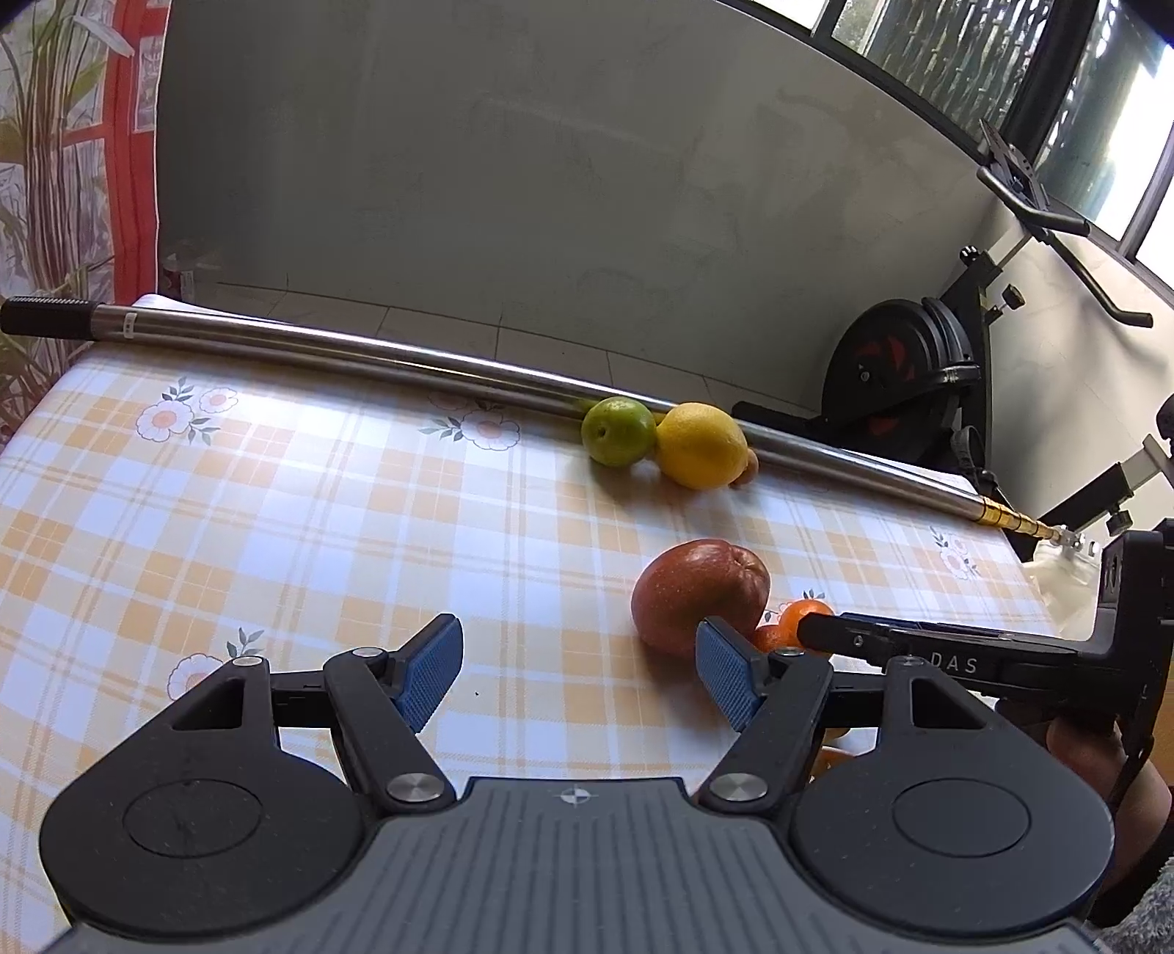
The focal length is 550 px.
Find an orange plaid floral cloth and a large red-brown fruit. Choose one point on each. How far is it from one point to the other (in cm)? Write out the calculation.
Orange plaid floral cloth: at (193, 511), depth ≈ 23.5 cm
Large red-brown fruit: at (695, 581), depth ≈ 24.3 cm
Gap in the image plane ≈ 25.5 cm
Depth gap = 24.3 − 23.5 = 0.8 cm
Total distance = √(gap in the image plane² + depth gap²) = √(25.5² + 0.8²) = 25.5 cm
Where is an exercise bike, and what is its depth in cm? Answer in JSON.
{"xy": [907, 382], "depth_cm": 108.7}
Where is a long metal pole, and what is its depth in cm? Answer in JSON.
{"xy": [230, 336], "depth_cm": 31.2}
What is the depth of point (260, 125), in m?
0.927
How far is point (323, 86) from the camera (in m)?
0.897
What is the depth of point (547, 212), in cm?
119.3
